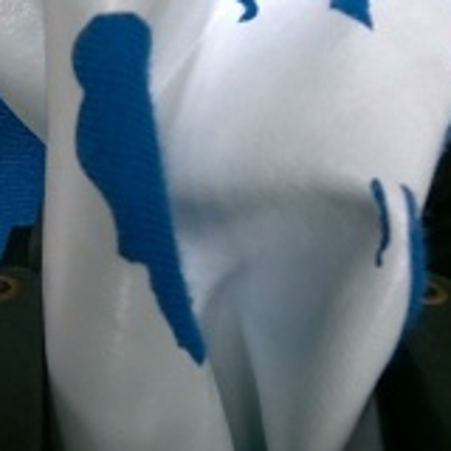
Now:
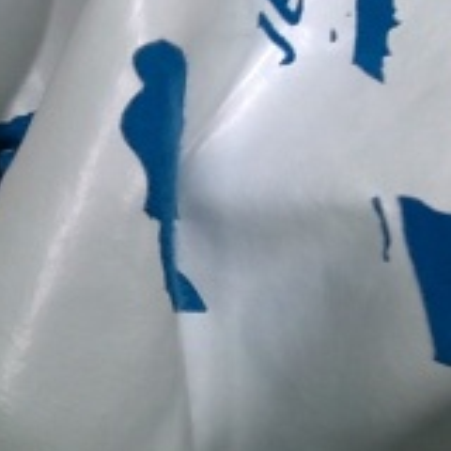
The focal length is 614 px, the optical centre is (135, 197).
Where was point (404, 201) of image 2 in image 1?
moved
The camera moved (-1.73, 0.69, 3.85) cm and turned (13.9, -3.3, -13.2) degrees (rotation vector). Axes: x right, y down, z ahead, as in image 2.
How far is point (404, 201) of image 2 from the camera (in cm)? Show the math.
Match in image 1: it moved, so can't triangulate
Estimated depth ≈ 6.4 cm
